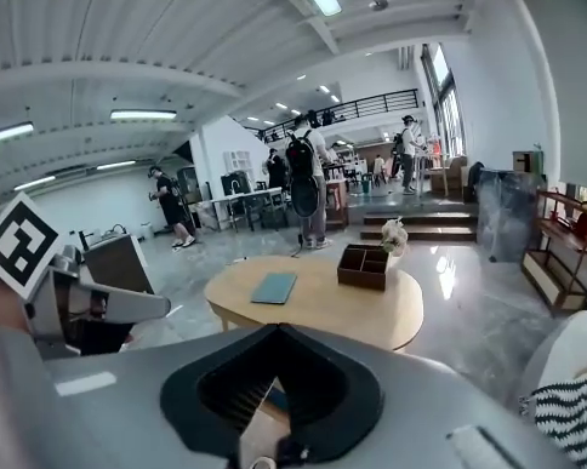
The point at (411,207) has a depth from the camera of 2.5 meters.
The z-distance from the camera to the point at (400,160) is 3.4 meters.
The camera sees the point at (283,240) at a depth of 2.8 meters.
The z-distance from the camera to the point at (420,318) is 0.5 meters.
Between the point at (205,270) and the point at (207,154), the one more in the foreground is the point at (205,270).
The scene depth at the point at (394,319) is 0.5 meters.
The direct distance between the point at (394,319) and the point at (205,270) works out to 2.2 meters.
